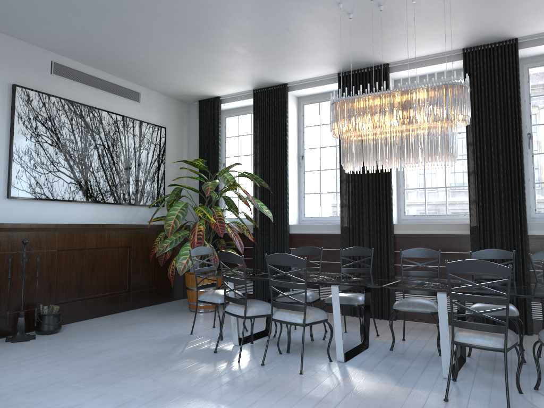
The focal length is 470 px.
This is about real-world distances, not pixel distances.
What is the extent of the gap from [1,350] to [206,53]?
389 centimetres

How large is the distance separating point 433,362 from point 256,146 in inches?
163

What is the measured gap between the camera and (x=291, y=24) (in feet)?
16.3

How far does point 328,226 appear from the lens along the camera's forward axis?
21.5 ft

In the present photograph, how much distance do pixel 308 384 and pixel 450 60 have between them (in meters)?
4.27

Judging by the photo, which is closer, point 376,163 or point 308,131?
point 376,163

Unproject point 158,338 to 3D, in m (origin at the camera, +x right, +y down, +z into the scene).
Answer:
(-1.21, 1.63, 5.00)

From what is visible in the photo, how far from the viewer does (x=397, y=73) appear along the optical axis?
6.25 meters

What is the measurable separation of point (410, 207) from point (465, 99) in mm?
2623

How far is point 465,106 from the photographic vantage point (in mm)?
3895

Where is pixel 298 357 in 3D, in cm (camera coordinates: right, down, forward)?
(24, 156, 425)

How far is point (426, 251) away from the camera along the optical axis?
4.85 m

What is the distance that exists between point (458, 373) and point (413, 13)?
11.1 feet

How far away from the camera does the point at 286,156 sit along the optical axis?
692 cm

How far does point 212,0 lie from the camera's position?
4.45 m

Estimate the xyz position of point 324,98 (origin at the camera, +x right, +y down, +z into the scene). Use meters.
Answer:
(0.80, -1.32, 7.11)

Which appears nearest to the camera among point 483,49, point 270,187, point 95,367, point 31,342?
point 95,367

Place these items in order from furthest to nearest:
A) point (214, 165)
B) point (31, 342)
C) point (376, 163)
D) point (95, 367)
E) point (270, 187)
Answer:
point (214, 165), point (270, 187), point (376, 163), point (31, 342), point (95, 367)

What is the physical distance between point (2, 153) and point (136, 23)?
2038 millimetres

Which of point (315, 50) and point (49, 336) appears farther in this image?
point (315, 50)

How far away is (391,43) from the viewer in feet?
18.1

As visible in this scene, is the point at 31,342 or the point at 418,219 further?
the point at 418,219

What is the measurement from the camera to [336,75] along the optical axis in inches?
259
